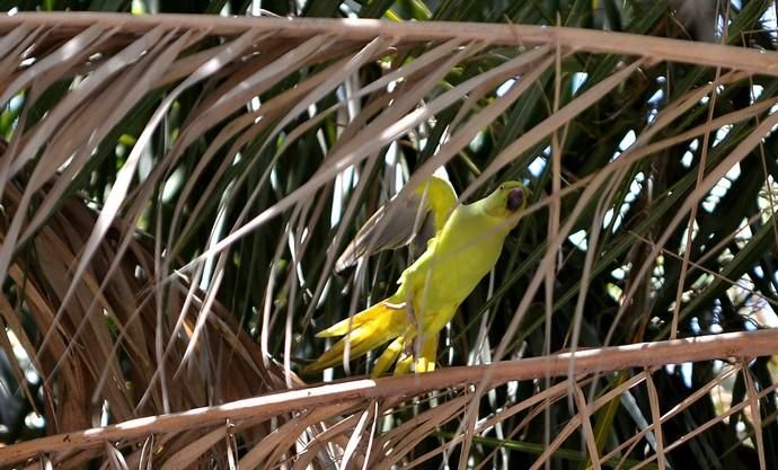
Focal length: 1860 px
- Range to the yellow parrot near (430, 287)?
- 1.88m
